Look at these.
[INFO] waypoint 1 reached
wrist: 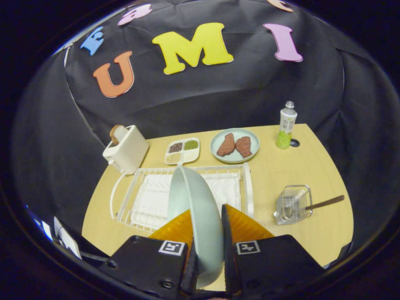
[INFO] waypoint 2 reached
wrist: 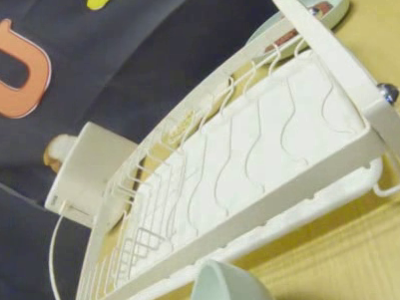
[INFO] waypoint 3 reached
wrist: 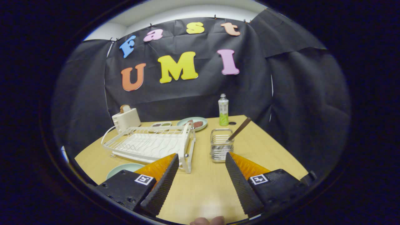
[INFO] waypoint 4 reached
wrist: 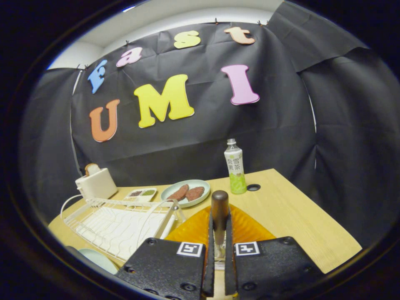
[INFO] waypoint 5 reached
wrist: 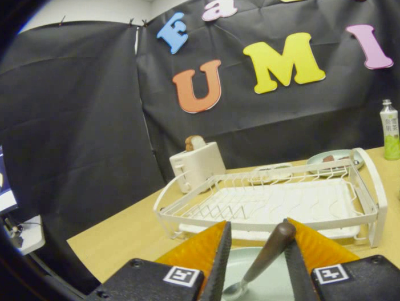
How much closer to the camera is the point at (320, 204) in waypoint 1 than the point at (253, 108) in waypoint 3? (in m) 0.725 meters.
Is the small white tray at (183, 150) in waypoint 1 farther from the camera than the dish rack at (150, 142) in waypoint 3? Yes.
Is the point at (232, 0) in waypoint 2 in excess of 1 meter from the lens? No.
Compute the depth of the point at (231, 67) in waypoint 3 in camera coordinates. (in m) 0.788 meters.
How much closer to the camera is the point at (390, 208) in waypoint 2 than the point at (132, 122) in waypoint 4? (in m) 0.561 meters.
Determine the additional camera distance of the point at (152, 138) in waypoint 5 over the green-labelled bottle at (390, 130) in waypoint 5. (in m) 0.856 meters.
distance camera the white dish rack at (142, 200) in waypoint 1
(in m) 0.465 meters.
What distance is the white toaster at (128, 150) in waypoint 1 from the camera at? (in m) 0.546 meters.
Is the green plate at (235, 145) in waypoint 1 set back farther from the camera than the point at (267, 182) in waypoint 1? Yes.
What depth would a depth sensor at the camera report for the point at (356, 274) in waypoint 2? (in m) 0.184 meters.
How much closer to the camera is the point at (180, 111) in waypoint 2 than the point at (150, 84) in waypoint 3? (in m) 0.399 meters.
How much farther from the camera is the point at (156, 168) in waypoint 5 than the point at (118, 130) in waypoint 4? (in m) 0.424 meters.
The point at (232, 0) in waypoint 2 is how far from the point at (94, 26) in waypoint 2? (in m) 0.342 meters.
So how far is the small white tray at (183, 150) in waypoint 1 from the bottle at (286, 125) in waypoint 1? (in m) 0.462 meters.
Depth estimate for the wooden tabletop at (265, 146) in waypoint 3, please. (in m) 0.338 meters.
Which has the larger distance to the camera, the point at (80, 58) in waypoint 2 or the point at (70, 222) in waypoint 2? The point at (70, 222) in waypoint 2.
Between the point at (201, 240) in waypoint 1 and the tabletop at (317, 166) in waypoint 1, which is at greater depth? The tabletop at (317, 166) in waypoint 1.
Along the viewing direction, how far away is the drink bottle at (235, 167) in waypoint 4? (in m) 0.427 meters.
